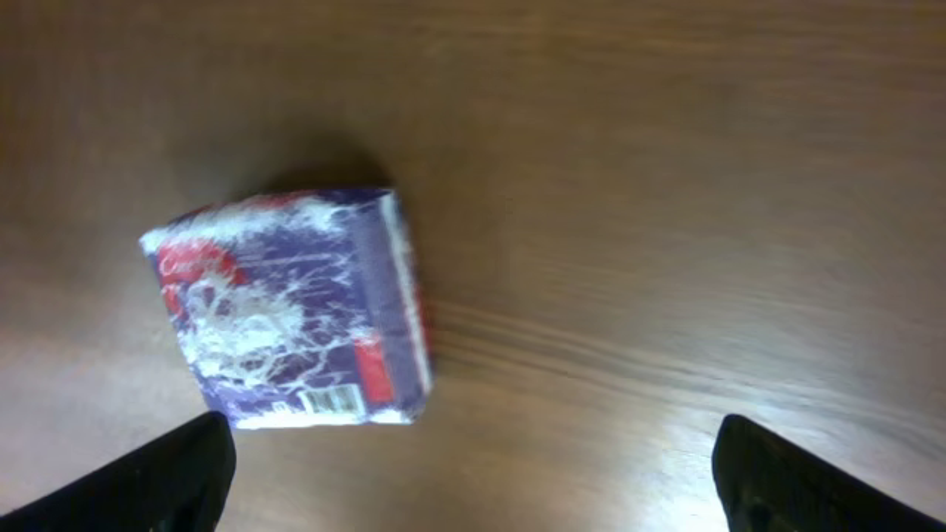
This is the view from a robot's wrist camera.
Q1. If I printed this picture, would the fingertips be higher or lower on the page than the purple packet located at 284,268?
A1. Lower.

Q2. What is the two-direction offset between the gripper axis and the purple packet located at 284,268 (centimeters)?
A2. Left 8.7 centimeters / down 2.4 centimeters.

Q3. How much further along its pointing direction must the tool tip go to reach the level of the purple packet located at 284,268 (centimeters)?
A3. ~13.2 centimeters.

